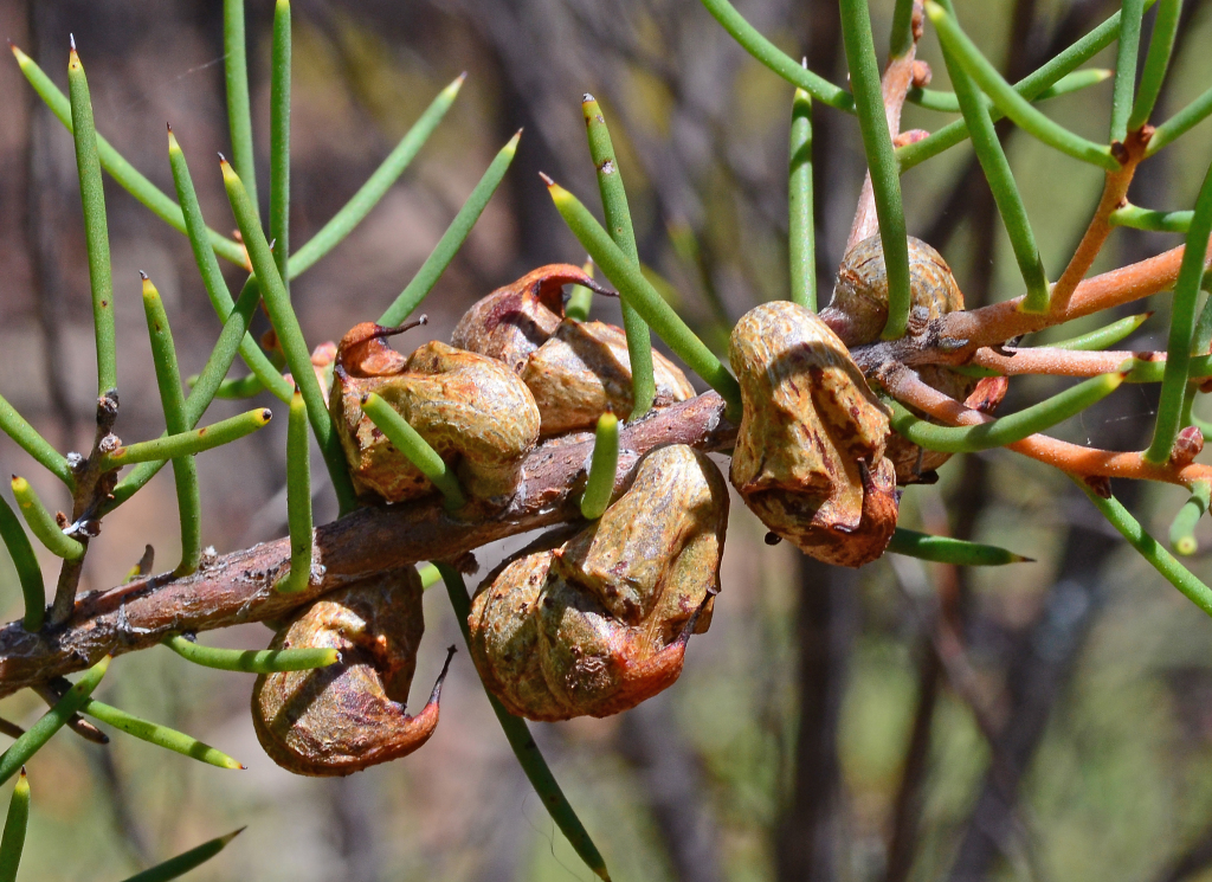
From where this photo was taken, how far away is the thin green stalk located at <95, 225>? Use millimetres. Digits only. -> 88
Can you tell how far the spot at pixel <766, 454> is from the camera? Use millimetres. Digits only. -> 85
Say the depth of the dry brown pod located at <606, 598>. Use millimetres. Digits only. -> 87
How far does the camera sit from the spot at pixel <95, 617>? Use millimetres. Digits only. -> 99
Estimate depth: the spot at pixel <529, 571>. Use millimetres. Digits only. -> 94
